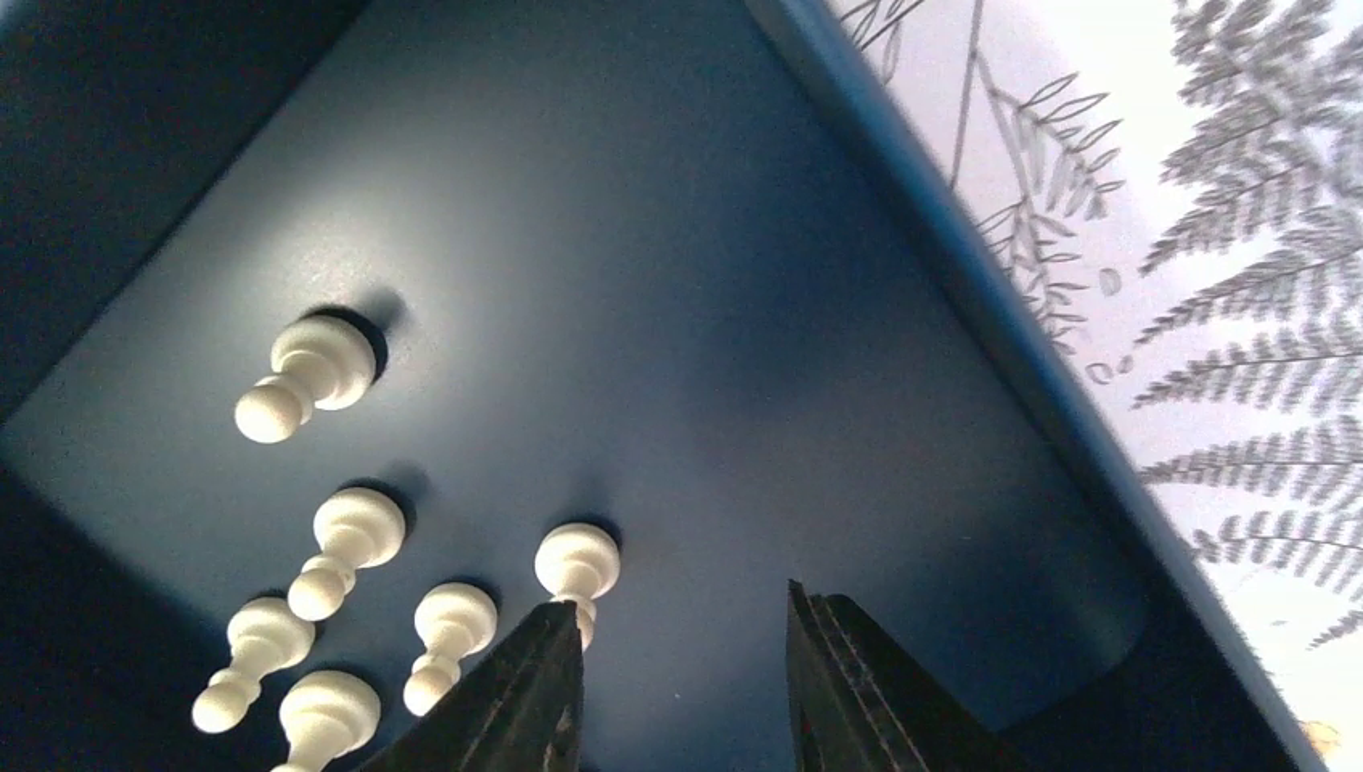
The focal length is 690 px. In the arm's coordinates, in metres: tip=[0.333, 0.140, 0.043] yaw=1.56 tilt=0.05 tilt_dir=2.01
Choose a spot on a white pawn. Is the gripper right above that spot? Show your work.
White pawn: at (272, 636)
Going straight down, the gripper lands at: (691, 493)
Offset right in the picture: about -0.086 m
Offset up in the picture: about -0.029 m
Picture right, in the arm's axes = (cos(yaw), sin(yaw)) = (cos(1.56), sin(1.56)) = (0.011, 1.000)
Picture up, in the arm's axes = (-sin(yaw), cos(yaw)) = (-1.000, 0.011)
Move = offset right * picture right + offset up * picture up = -0.086 * (0.011, 1.000) + (-0.029) * (-1.000, 0.011) = (0.028, -0.086) m
New position = tip + move = (0.333, 0.140) + (0.028, -0.086) = (0.361, 0.054) m
Length of the move = sqrt(0.028^2 + (-0.086)^2) = 0.090 m
Lined up (within 0.02 m)? 0.090 >= 0.02, so no
